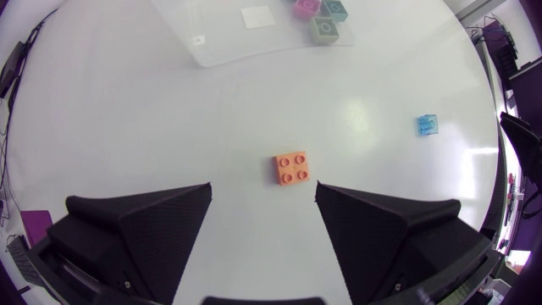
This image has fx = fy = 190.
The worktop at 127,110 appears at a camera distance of 20.0 centimeters.
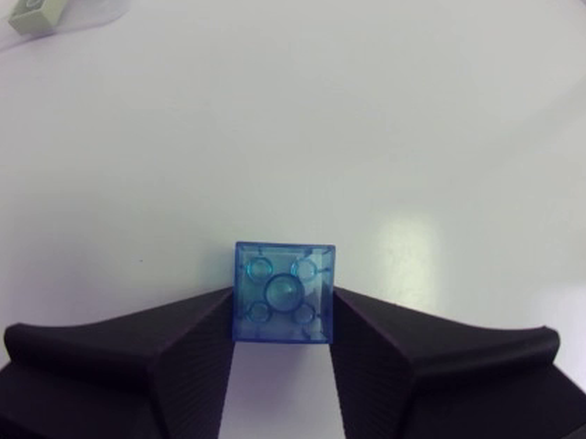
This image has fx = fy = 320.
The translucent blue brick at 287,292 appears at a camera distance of 9.8 centimeters.
